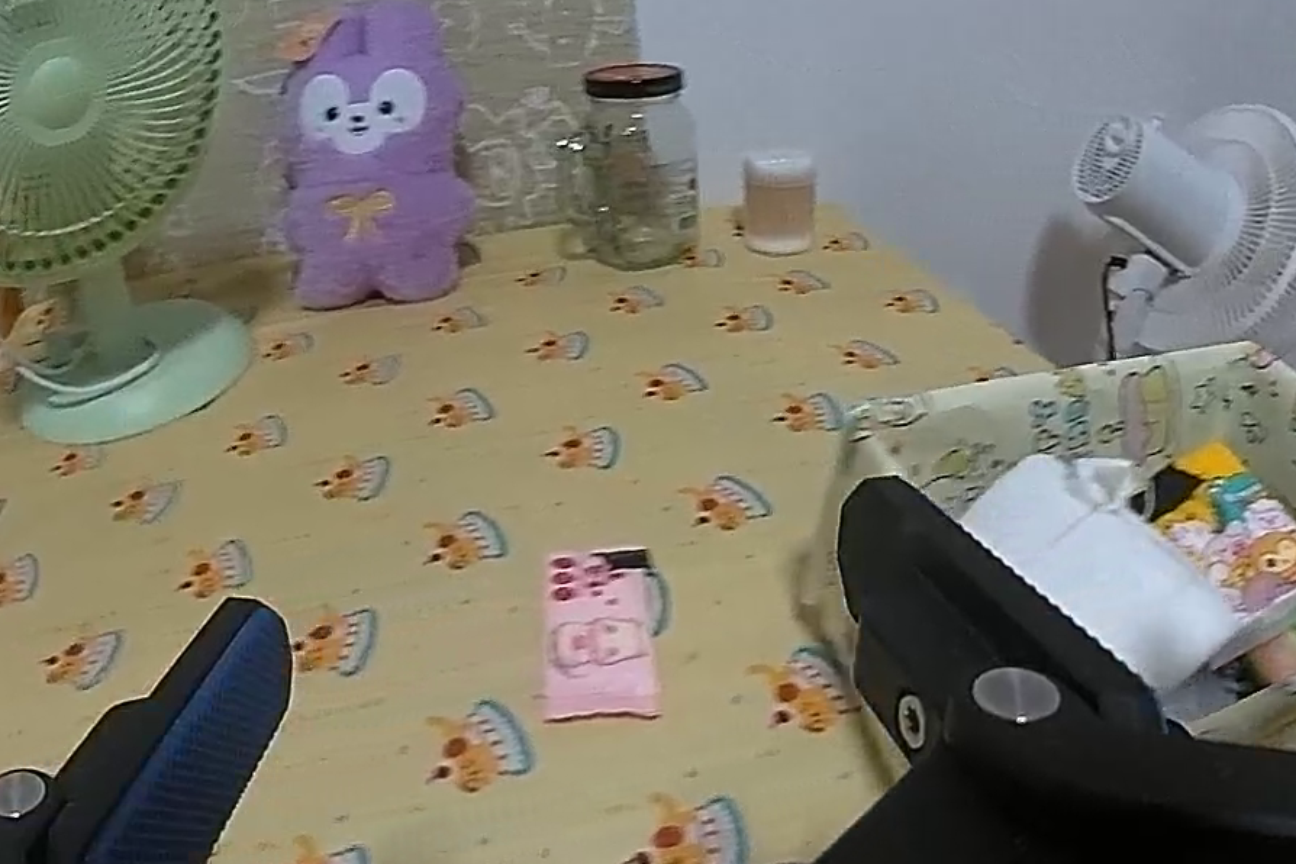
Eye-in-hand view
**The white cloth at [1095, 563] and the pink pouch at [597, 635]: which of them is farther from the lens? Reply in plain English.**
Seen from the camera, of the white cloth at [1095, 563] and the pink pouch at [597, 635] the further one is the pink pouch.

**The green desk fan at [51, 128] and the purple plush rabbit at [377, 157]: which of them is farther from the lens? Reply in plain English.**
Seen from the camera, of the green desk fan at [51, 128] and the purple plush rabbit at [377, 157] the further one is the purple plush rabbit.

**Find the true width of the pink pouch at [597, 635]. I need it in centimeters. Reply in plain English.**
Measured across, the pink pouch at [597, 635] comes to 4.2 centimeters.

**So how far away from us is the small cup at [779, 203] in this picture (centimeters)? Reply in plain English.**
The camera sees the small cup at [779, 203] at a depth of 65.8 centimeters.

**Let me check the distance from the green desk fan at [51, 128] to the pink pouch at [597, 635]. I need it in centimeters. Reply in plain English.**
The pink pouch at [597, 635] lies at a distance from the green desk fan at [51, 128] of about 34.5 centimeters.

